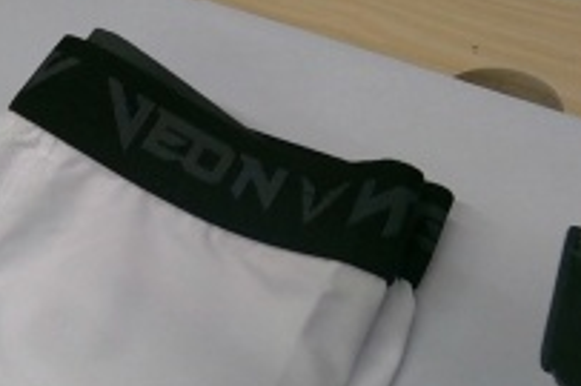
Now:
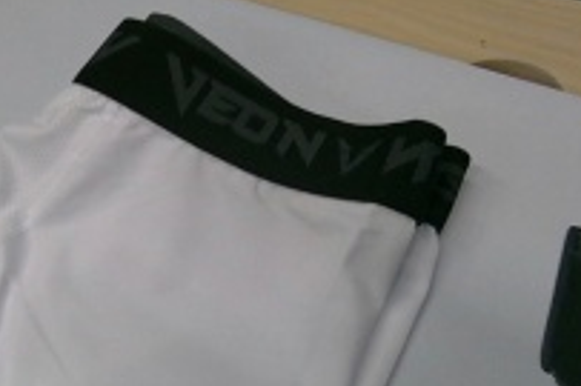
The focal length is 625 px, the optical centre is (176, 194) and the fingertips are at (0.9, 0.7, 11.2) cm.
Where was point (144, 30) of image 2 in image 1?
[83, 50]
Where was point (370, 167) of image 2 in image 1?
[336, 215]
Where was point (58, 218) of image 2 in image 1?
out of view
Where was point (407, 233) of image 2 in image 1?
[376, 295]
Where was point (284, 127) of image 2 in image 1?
[241, 163]
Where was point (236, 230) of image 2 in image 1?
[185, 283]
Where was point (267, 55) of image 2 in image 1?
[233, 67]
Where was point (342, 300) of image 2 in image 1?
[300, 376]
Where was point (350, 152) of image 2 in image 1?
[314, 196]
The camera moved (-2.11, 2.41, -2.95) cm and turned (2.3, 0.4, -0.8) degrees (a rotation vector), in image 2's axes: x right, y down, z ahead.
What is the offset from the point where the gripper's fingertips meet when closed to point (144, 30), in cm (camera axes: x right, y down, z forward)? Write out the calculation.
In image 1: (83, 50)
Lens distortion: small
Corrected for the turn = (83, 50) rotated by (-2.3, -0.4, 0.8) degrees = (81, 75)
Disparity in x = 81 - 144 = -63 px
Pixels from centre = 81 - 176 = -95 px
Depth = (focal length * move right - pixels from centre * move ahead) / disparity = (625 * (-2.11) - (-95) * (-2.95)) / (-63) = (-1318.75 - 280.25) / (-63) = -1599 / (-63) = 25.4 cm
Right of the camera = (x - centre x) * depth / focal length = (144 - 176) * 25.4 / 625 = -1.3 cm
Down from the camera = (y - centre y) * depth / focal length = (30 - 194) * 25.4 / 625 = -6.7 cm
From the fingertips = (right, down, depth) - fingertips = (-1.3, -6.7, 25.4) - (0.9, 0.7, 11.2) = (-2.2, -7.4, 14.2) cm
Is that point where the fingertips would close? no
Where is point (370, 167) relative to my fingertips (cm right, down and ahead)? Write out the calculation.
In image 1: (336, 215)
Lens distortion: small
Corrected for the turn = (336, 215) rotated by (-2.3, -0.4, 0.8) degrees = (331, 242)
Disparity in y = 242 - 167 = 75 px
Pixels from centre = 242 - 194 = 48 px
Depth = (focal length * move down - pixels from centre * move ahead) / disparity = (625 * 2.41 - 48 * (-2.95)) / 75 = (1506.25 - (-141.6)) / 75 = 1647.85 / 75 = 22.0 cm
Right of the camera = (x - centre x) * depth / focal length = (370 - 176) * 22.0 / 625 = 6.8 cm
Down from the camera = (y - centre y) * depth / focal length = (167 - 194) * 22.0 / 625 = -1.0 cm
From the fingertips = (right, down, depth) - fingertips = (6.8, -1.0, 22.0) - (0.9, 0.7, 11.2) = (5.9, -1.7, 10.8) cm
Is that point where the fingertips would close? no
